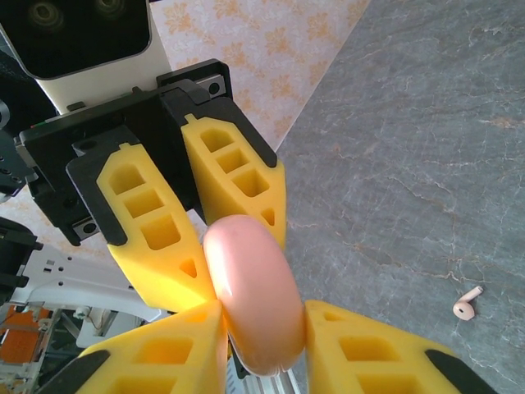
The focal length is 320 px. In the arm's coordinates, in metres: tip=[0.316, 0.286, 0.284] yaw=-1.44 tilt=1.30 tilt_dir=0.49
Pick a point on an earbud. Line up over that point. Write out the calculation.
Earbud: pixel (463, 309)
Where the gripper would land: (267, 315)
Offset right in the image ≈ -0.044 m (as if seen from straight overhead; perspective puts the point's pixel right of the landing spot)
Offset up in the image ≈ 0.065 m
Image right, in the arm's axes = (cos(yaw), sin(yaw)) = (cos(-1.44), sin(-1.44)) = (0.130, -0.991)
Image up, in the arm's axes = (-sin(yaw), cos(yaw)) = (0.991, 0.130)
Move = offset right · image right + offset up · image up = -0.044 · (0.130, -0.991) + 0.065 · (0.991, 0.130) = (0.059, 0.052) m
New position = tip + move = (0.316, 0.286) + (0.059, 0.052) = (0.375, 0.338) m
Length of the move = √(0.059² + 0.052²) = 0.079 m
Lined up to begin with (within 0.02 m)? 0.079 ≥ 0.02, so no
